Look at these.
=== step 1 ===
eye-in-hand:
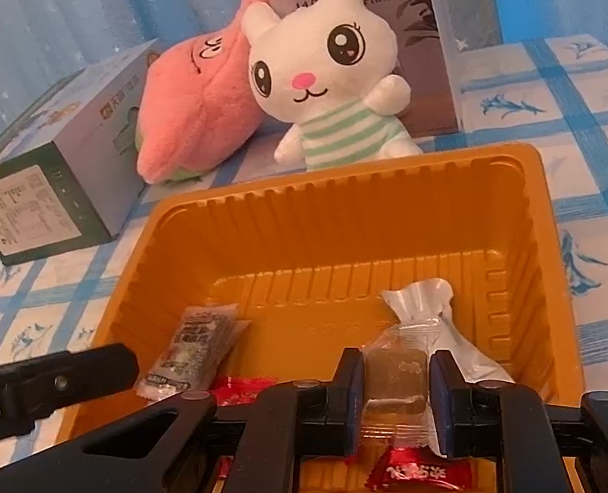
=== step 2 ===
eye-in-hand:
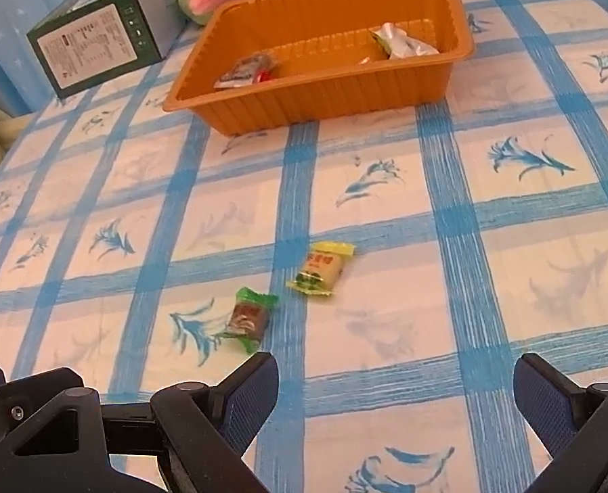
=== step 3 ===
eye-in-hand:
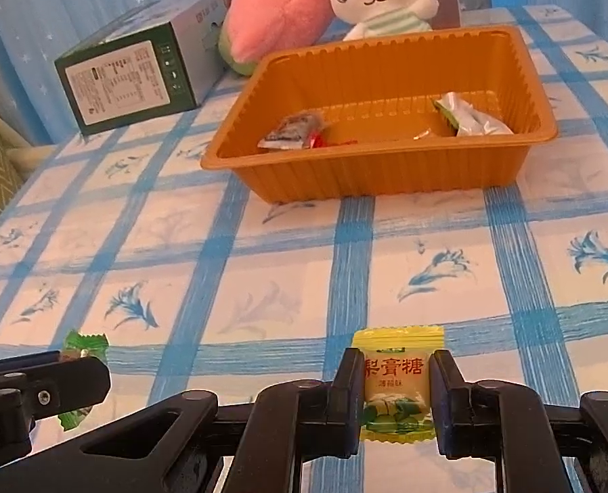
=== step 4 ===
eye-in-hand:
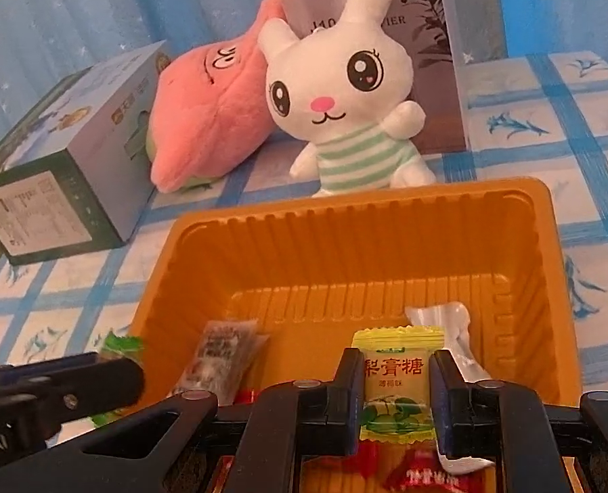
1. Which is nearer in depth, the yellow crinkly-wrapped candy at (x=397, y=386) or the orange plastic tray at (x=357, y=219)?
the yellow crinkly-wrapped candy
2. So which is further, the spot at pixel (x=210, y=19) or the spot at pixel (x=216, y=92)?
the spot at pixel (x=210, y=19)
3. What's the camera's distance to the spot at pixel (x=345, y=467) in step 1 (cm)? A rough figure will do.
~24 cm
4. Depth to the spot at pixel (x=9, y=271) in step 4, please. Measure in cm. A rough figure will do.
~57 cm
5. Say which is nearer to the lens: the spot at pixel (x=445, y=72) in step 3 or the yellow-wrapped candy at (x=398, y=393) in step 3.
the yellow-wrapped candy at (x=398, y=393) in step 3
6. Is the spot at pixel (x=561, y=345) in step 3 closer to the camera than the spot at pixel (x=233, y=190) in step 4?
yes
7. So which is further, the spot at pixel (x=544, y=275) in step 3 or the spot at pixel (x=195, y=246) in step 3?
the spot at pixel (x=195, y=246) in step 3
